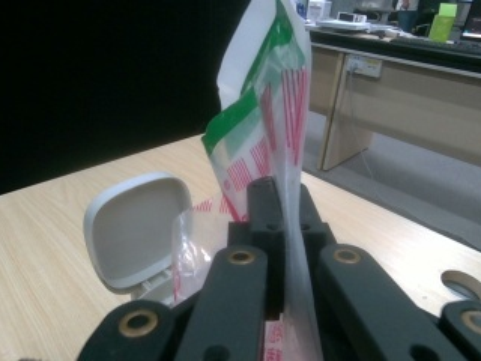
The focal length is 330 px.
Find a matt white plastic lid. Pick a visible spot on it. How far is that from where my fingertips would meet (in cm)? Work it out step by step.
Where the fingertips would meet: pixel (268, 199), depth ≈ 11.2 cm
Matt white plastic lid: pixel (134, 211), depth ≈ 21.2 cm
Forward = object depth − fingertip depth = 21.2 − 11.2 = 10.0 cm
Right of the fingertips ≈ -7.9 cm
Down from the fingertips ≈ 1.4 cm
Straight-line distance = √(forward² + right² + down²) = √(10.0² + (-7.9)² + 1.4²) = 12.8 cm
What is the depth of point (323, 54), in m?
1.650
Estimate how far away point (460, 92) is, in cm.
133.3
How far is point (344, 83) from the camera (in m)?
1.647
